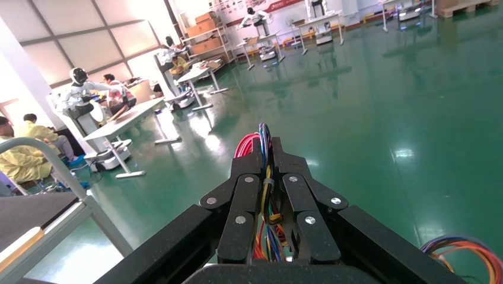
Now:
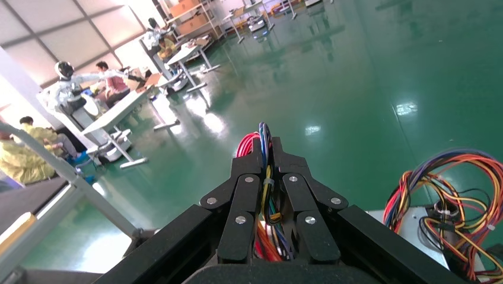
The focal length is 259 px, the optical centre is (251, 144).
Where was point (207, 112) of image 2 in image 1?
[209, 134]
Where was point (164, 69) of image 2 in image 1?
[172, 85]
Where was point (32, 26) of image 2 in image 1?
[53, 28]
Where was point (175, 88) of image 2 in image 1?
[181, 105]
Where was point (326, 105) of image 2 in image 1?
[328, 142]
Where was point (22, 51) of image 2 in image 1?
[39, 51]
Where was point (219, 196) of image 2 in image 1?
on the gripper
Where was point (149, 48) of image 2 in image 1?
[162, 64]
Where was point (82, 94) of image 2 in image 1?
[91, 101]
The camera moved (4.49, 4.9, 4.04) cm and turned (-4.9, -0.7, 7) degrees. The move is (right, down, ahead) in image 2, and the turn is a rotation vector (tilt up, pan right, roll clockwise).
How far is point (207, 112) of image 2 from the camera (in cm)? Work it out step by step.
In image 1: (209, 134)
Lens distortion: small
Corrected for the turn = (209, 134) rotated by (4.9, 0.7, -7) degrees = (210, 117)
Parallax in y = 117 - 112 = 5 px, too small to triangulate
Estimated depth: about 373.0 cm
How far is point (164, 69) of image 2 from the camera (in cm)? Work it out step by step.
In image 1: (172, 85)
Lens distortion: small
Corrected for the turn = (172, 85) rotated by (4.9, 0.7, -7) degrees = (166, 72)
Parallax in y = 72 - 69 = 3 px, too small to triangulate
Estimated depth: about 526.9 cm
